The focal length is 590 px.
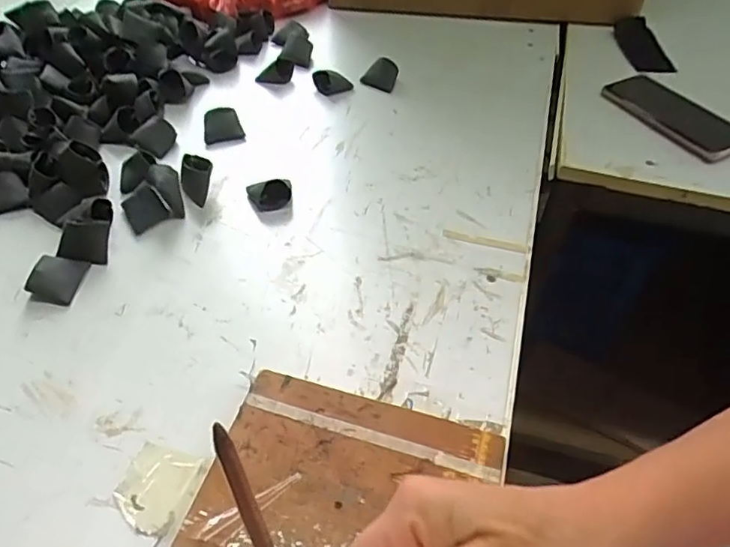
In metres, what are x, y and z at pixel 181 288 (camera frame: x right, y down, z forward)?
(-0.154, 0.012, 0.496)

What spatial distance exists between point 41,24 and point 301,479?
617 millimetres

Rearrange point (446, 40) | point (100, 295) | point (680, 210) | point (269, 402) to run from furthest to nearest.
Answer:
point (446, 40)
point (680, 210)
point (100, 295)
point (269, 402)

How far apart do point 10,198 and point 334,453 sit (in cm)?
39.6

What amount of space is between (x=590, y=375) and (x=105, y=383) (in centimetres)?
79.5

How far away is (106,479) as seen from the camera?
380mm

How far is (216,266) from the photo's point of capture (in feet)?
1.68

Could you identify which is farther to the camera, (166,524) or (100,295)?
(100,295)

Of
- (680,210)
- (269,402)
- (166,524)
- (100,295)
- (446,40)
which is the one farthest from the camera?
(446,40)

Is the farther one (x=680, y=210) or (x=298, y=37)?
(x=298, y=37)

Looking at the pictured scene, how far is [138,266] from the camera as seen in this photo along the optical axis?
0.51 m

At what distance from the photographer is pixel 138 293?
0.49 m

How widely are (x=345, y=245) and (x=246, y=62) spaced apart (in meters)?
0.35

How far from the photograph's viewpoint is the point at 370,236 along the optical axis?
0.54 m

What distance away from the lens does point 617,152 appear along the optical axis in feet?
2.15

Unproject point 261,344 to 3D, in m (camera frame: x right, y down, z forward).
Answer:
(-0.080, 0.055, 0.457)

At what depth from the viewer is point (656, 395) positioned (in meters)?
0.98

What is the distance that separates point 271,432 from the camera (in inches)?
15.50

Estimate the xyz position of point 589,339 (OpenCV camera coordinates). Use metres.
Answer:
(0.345, 0.102, 0.910)

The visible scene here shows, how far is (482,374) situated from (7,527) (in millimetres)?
326

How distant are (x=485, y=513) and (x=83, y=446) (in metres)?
0.29

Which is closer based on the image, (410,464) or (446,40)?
(410,464)

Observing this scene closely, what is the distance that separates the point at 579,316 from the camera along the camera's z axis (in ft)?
2.89
